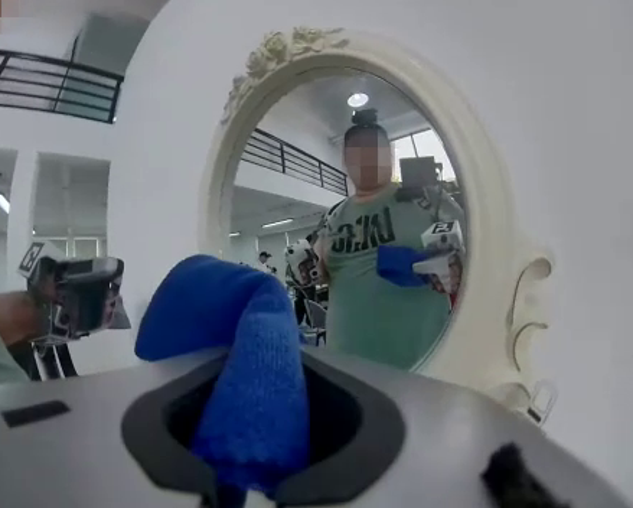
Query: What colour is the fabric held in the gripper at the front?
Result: The fabric is blue.
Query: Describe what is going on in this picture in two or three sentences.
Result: A gripper in the foreground holds a piece of cloth in front of a wall-mounted mirror with an ornate frame. The mirror reflects a person holding gripper devices, with a railing and windows behind them. Another hand-held device with a patterned marker on it is visible at the left.
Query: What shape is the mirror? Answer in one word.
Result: Oval
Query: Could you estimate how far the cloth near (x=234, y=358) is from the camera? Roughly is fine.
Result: 8cm
